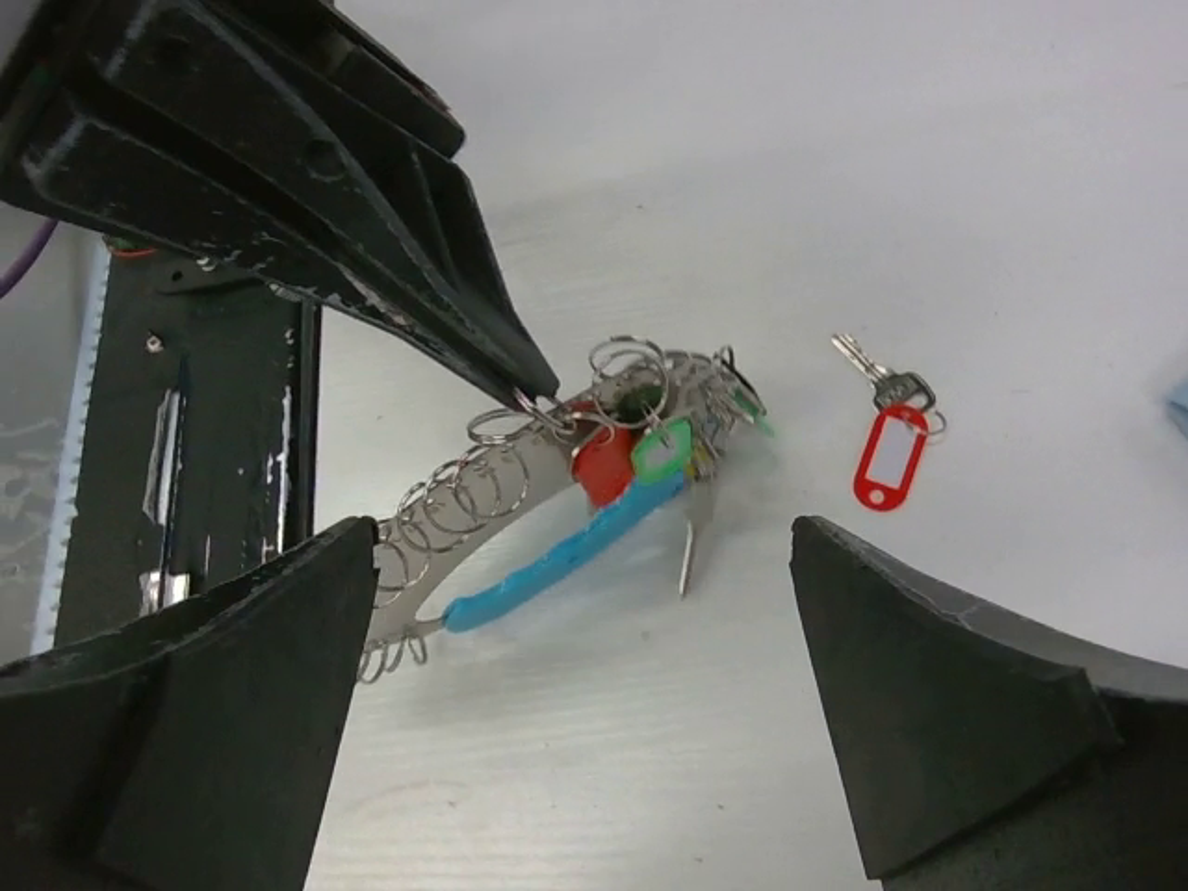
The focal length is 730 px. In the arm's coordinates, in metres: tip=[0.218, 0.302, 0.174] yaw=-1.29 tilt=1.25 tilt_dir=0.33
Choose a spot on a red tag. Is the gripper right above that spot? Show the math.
Red tag: at (897, 440)
Spot straight below the gripper: (642, 624)
Offset right in the picture ≈ 0.111 m
Offset up in the picture ≈ 0.073 m
Picture right, in the arm's axes = (cos(yaw), sin(yaw)) = (cos(-1.29), sin(-1.29)) = (0.277, -0.961)
Picture up, in the arm's axes = (-sin(yaw), cos(yaw)) = (0.961, 0.277)
Move = offset right * picture right + offset up * picture up = 0.111 * (0.277, -0.961) + 0.073 * (0.961, 0.277) = (0.101, -0.086) m
Goal = tip + move = (0.218, 0.302) + (0.101, -0.086) = (0.319, 0.216) m
Distance to move = sqrt(0.101^2 + (-0.086)^2) = 0.133 m
Lined up (within 0.02 m)? 0.133 >= 0.02, so no
